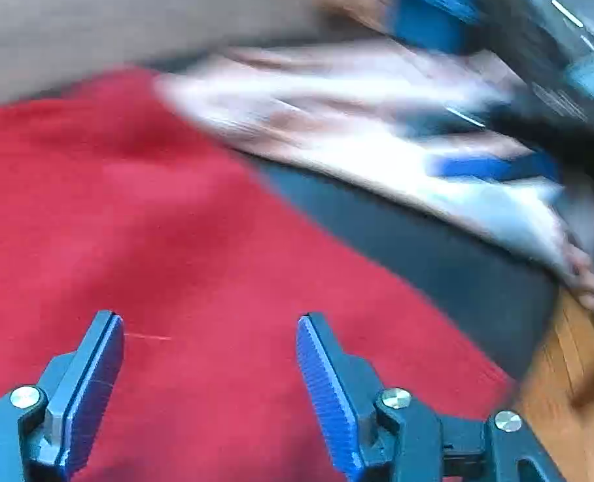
The spot at (x=328, y=364) is at a depth of 0.098 meters.
The z-distance from the camera to the spot at (x=229, y=474) is 0.148 meters.
In camera coordinates, the spot at (x=233, y=139) has a depth of 0.346 meters.
